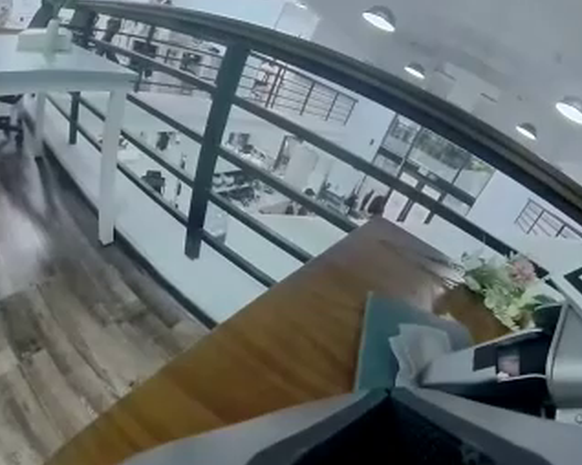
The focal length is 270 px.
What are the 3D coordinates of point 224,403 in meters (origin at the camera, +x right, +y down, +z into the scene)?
(-0.050, 0.111, 0.171)

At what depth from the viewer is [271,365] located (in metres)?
0.21

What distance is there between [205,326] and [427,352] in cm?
100.7

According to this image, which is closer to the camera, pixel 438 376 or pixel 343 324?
pixel 438 376

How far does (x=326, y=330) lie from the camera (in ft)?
0.82

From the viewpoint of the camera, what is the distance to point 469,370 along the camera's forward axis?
14.4 centimetres

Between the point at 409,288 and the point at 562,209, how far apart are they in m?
0.46

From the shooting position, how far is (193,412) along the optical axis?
161 millimetres

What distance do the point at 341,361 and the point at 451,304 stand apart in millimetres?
228

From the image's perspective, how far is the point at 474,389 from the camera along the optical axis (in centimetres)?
13.6

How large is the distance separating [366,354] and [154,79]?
14.387ft

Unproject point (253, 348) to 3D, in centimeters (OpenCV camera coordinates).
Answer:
(-3.3, 9.0, 21.5)

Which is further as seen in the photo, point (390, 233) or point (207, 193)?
point (207, 193)

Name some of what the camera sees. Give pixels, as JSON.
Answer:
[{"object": "notebook", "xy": [383, 335]}]

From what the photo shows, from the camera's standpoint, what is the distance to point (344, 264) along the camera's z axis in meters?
0.36

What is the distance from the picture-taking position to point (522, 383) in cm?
10.9

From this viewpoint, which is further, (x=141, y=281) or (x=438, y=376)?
(x=141, y=281)

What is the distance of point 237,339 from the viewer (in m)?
0.22
